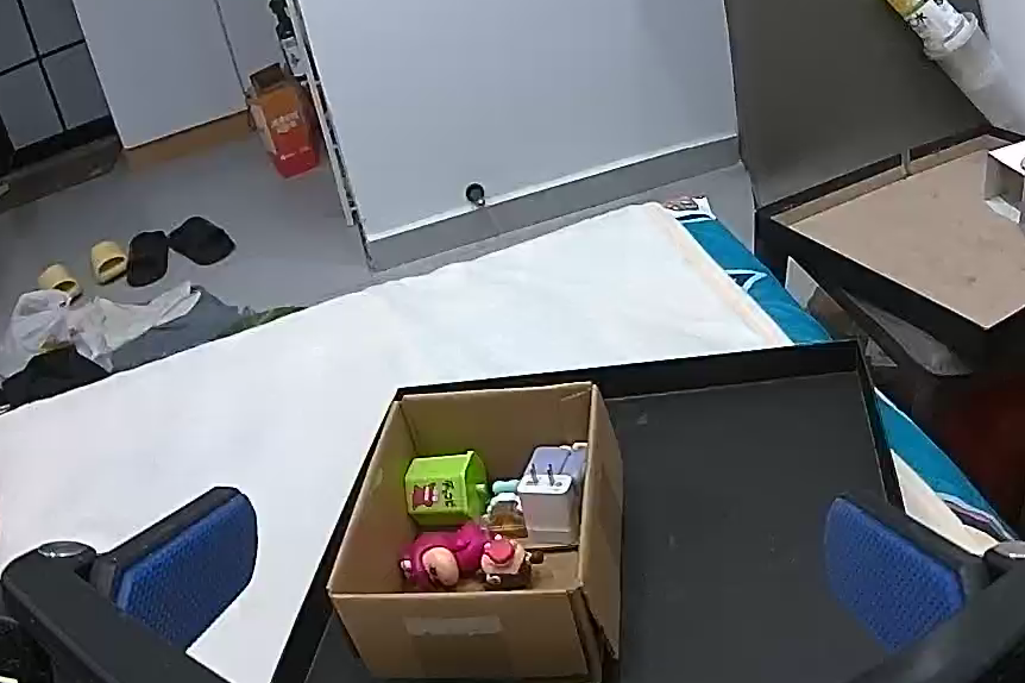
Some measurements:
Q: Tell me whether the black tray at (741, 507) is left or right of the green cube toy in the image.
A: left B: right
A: B
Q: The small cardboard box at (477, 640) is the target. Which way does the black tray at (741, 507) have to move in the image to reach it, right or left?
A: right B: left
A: B
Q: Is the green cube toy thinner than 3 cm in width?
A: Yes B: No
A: B
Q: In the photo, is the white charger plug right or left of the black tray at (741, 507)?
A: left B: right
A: A
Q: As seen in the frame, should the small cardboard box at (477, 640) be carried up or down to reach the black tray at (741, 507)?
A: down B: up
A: B
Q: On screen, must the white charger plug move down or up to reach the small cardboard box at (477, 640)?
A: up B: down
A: B
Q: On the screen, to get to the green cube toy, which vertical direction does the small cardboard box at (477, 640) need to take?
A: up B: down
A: A
